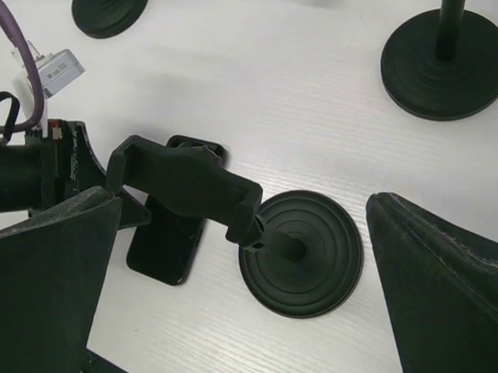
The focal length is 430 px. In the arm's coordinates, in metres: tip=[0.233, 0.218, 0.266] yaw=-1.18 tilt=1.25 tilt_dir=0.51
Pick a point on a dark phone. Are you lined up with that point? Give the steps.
Dark phone: at (165, 244)
Where the gripper would land if it went straight down: (340, 263)
Error right in the image ≈ -0.173 m
Error up in the image ≈ 0.024 m
Image right, in the arm's axes = (cos(yaw), sin(yaw)) = (cos(-1.18), sin(-1.18)) = (0.381, -0.925)
Image up, in the arm's axes = (-sin(yaw), cos(yaw)) = (0.925, 0.381)
Move = error right * image right + error up * image up = -0.173 * (0.381, -0.925) + 0.024 * (0.925, 0.381) = (-0.044, 0.169) m
Target = tip + move = (0.233, 0.218) + (-0.044, 0.169) = (0.189, 0.387) m
Length of the move = sqrt((-0.044)^2 + 0.169^2) = 0.175 m
Lined up (within 0.02 m)? 0.175 >= 0.02, so no
